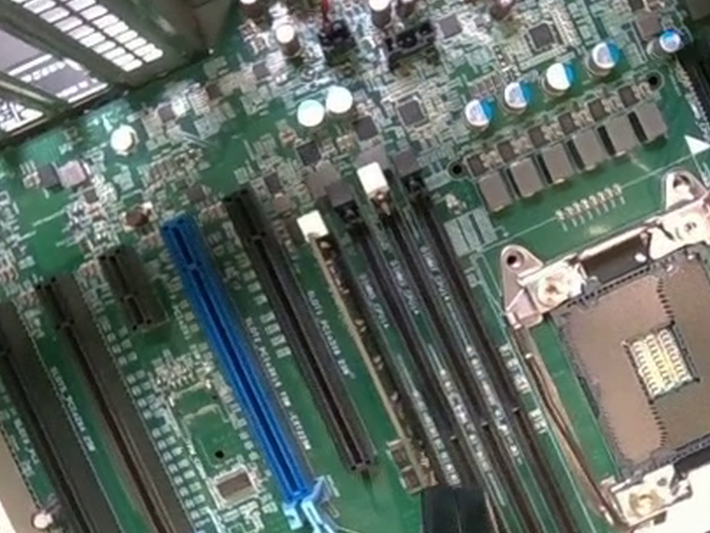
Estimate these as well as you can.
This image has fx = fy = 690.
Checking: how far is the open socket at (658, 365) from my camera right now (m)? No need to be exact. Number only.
0.21
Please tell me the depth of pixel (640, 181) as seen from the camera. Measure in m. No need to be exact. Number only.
0.21
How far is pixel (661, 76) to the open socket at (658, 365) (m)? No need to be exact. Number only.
0.09
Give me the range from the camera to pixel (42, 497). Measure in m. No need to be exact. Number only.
0.22
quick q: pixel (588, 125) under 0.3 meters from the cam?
Yes.
